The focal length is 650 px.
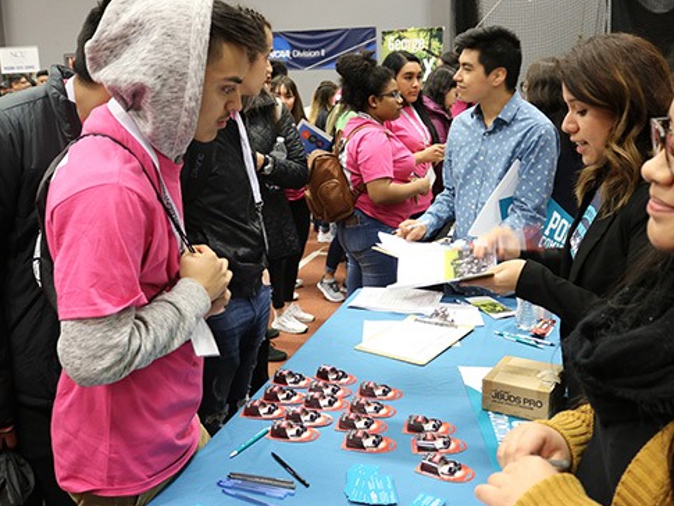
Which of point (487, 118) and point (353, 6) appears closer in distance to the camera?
point (487, 118)

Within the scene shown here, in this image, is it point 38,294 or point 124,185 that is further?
point 38,294

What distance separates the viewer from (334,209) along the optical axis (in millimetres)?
3413

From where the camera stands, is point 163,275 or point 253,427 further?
point 253,427

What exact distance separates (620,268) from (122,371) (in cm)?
103

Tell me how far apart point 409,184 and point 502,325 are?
4.14 ft

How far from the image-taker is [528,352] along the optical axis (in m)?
2.00

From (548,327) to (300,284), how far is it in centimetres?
380

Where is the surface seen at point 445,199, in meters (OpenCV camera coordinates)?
(0.48, -0.24, 2.90)

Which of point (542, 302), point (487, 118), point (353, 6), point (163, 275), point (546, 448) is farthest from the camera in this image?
point (353, 6)

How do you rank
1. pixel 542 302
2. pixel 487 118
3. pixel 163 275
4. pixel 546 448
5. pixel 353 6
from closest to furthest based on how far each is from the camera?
pixel 546 448 → pixel 163 275 → pixel 542 302 → pixel 487 118 → pixel 353 6

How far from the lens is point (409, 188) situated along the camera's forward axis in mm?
3295

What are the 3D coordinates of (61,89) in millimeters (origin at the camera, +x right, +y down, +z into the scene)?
(-696, -413, 1672)

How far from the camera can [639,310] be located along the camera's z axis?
34.9 inches

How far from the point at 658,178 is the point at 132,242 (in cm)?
83

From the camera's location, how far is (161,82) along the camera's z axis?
122 centimetres

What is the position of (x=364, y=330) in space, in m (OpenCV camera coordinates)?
(0.09, 0.26, 2.18)

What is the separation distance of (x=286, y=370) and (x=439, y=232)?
150cm

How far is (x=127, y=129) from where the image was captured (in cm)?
124

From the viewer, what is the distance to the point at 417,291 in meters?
2.58

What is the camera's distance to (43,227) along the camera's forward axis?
1285mm

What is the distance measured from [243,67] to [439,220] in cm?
164

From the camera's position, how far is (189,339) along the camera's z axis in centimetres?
133
